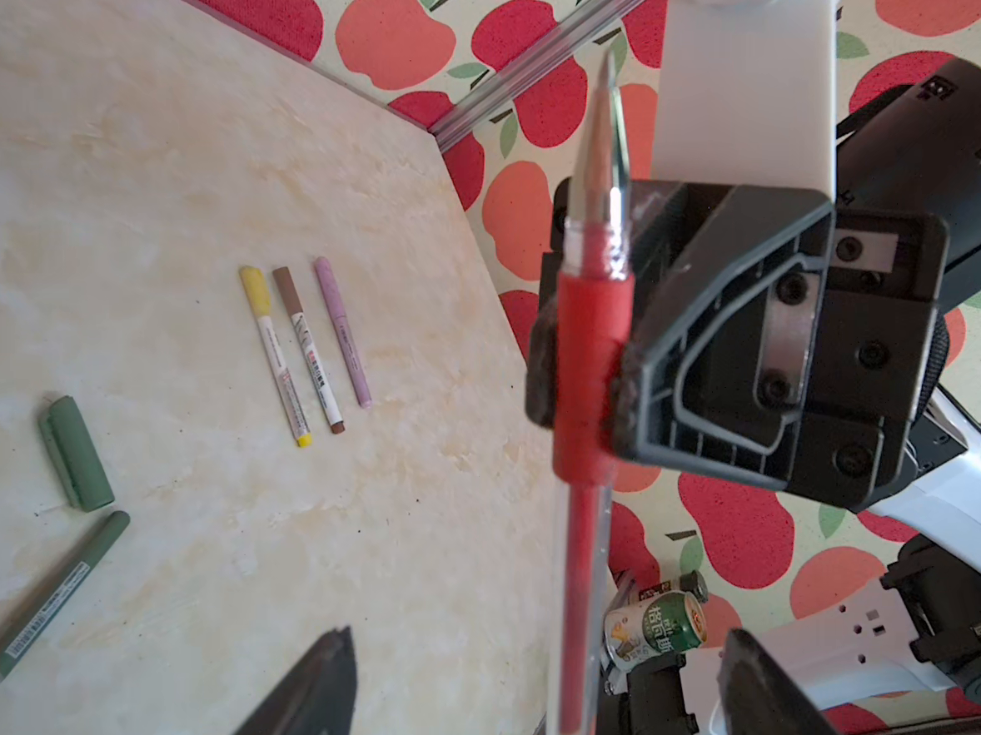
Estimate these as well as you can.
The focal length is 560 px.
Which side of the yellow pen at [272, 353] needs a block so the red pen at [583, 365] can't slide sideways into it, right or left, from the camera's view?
right
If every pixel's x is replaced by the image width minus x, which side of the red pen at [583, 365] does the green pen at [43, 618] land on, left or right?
right
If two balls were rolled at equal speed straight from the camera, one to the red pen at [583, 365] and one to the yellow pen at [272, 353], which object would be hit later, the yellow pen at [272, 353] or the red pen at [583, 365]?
the yellow pen
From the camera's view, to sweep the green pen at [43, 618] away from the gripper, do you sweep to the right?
no
